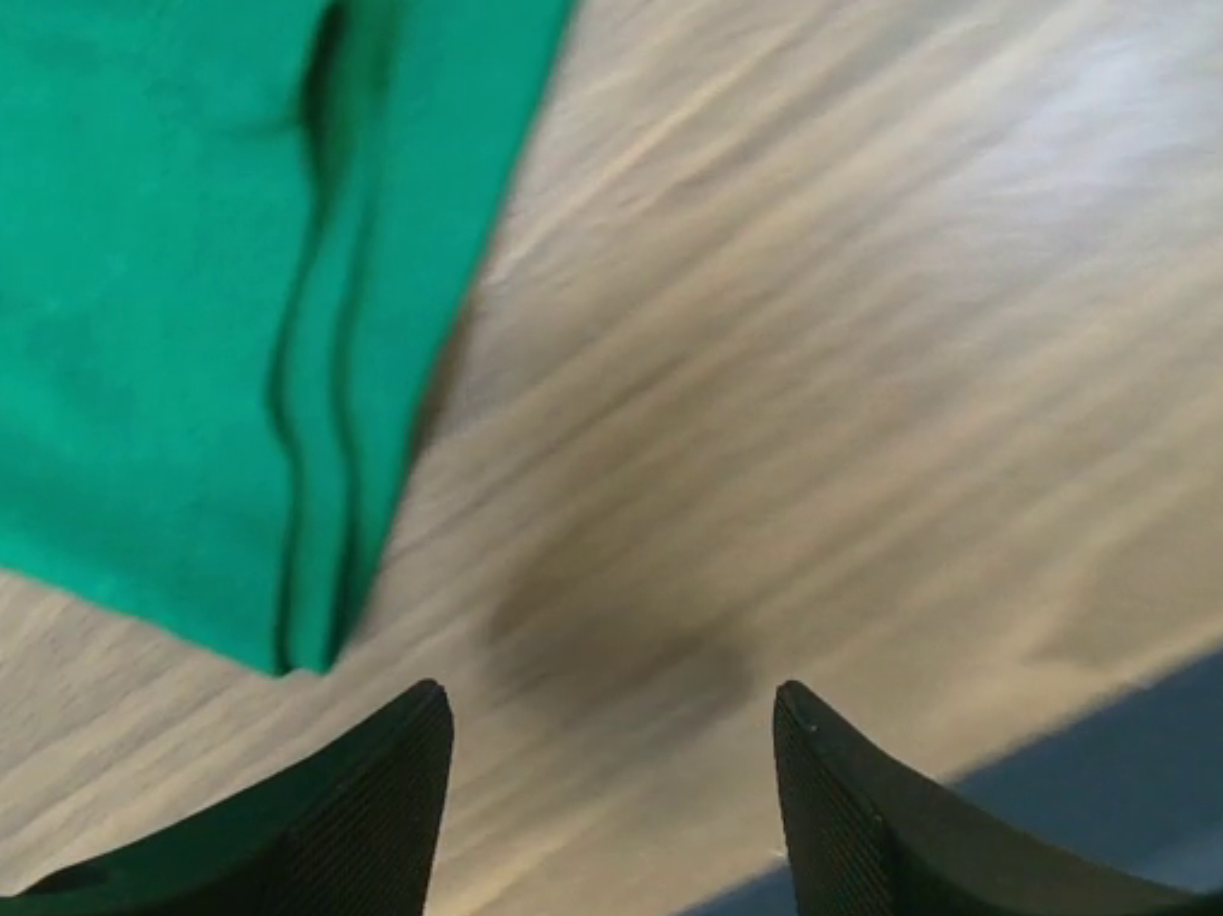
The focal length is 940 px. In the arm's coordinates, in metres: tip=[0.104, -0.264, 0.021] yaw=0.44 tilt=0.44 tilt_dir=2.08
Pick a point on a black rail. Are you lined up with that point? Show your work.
Black rail: pixel (1216, 722)
Spot straight below the gripper: (614, 651)
Gap right in the image ≈ 0.107 m
Gap up in the image ≈ -0.015 m
Image right, in the arm's axes = (cos(yaw), sin(yaw)) = (cos(0.44), sin(0.44)) = (0.905, 0.426)
Image up, in the arm's axes = (-sin(yaw), cos(yaw)) = (-0.426, 0.905)
Move = gap right · image right + gap up · image up = 0.107 · (0.905, 0.426) + (-0.015) · (-0.426, 0.905) = (0.103, 0.032) m
New position = tip + move = (0.104, -0.264) + (0.103, 0.032) = (0.207, -0.232) m
Distance to move = √(0.103² + 0.032²) = 0.108 m
Lined up (within 0.02 m)? 0.108 ≥ 0.02, so no
